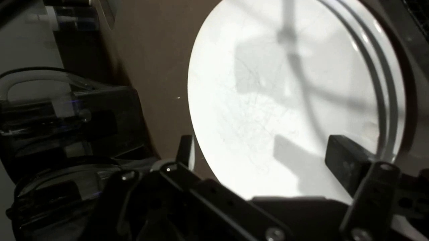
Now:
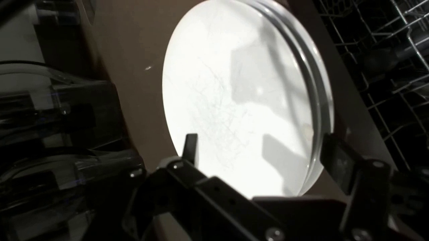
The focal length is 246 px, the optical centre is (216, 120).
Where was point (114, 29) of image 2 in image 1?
[136, 32]
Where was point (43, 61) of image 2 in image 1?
[62, 67]
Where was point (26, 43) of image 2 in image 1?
[46, 50]
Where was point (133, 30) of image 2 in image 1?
[158, 31]
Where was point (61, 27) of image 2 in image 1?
[80, 33]
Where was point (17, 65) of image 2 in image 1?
[39, 71]
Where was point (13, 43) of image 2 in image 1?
[34, 50]
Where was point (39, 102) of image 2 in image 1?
[60, 110]
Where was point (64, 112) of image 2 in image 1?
[85, 120]
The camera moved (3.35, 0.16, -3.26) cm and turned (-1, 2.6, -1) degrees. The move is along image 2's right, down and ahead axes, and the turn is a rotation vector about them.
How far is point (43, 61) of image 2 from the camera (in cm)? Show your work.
Match in image 1: (62, 67)
Lens distortion: small
Without the rotation = (62, 67) rotated by (1, -2.6, 1) degrees = (46, 58)
Shift in x = 46 - 43 = 3 px, too small to triangulate
Depth ≈ 68.0 cm
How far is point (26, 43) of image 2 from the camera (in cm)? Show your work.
Match in image 1: (46, 50)
Lens distortion: small
Without the rotation = (46, 50) rotated by (1, -2.6, 1) degrees = (29, 40)
Shift in x = 29 - 26 = 3 px, too small to triangulate
Depth ≈ 67.4 cm
